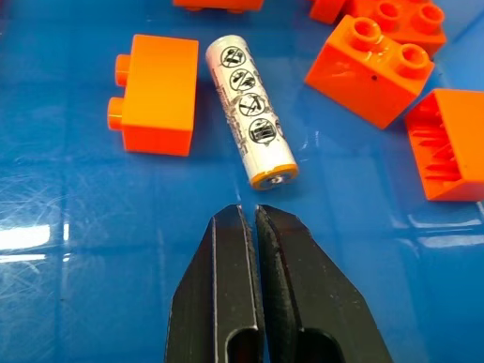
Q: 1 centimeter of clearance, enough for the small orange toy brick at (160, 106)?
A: No.
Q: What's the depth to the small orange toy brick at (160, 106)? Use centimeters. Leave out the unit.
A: 11.0
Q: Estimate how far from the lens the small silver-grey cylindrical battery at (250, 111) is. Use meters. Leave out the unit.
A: 0.118
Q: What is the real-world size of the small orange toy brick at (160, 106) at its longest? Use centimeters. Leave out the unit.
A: 3.8
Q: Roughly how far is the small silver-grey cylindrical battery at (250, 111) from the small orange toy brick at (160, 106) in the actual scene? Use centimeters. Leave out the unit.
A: 2.9
